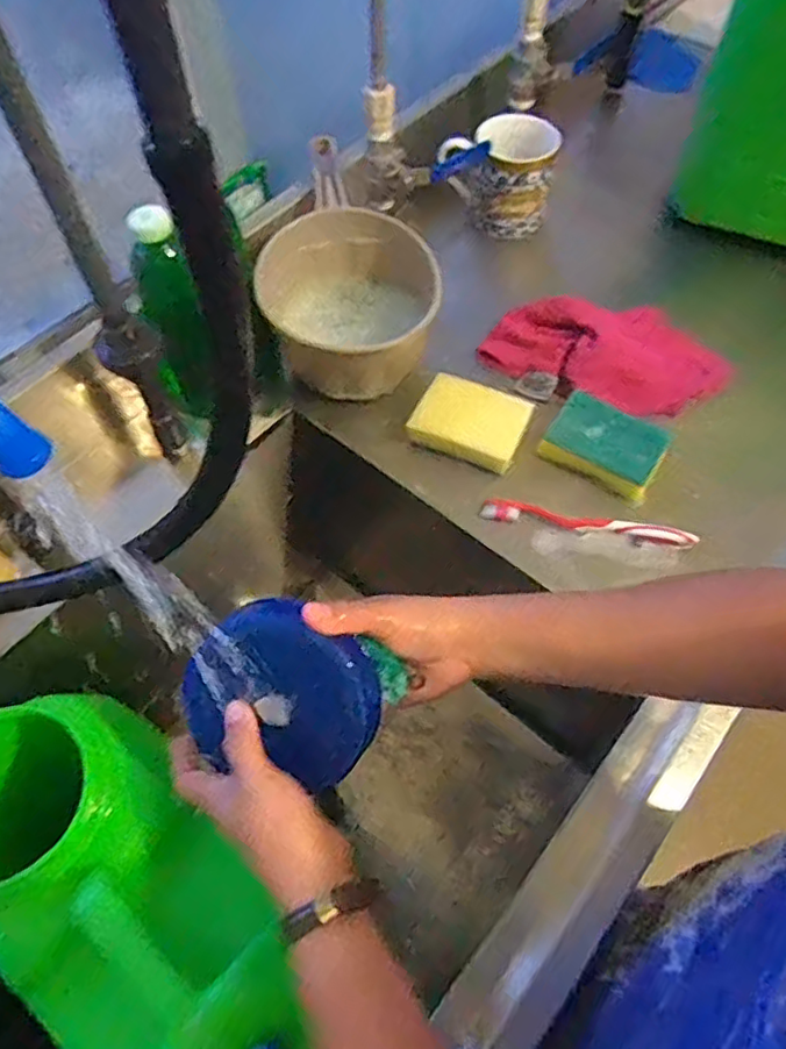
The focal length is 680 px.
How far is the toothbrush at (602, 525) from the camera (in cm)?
60.9
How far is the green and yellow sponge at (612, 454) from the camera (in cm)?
63.3
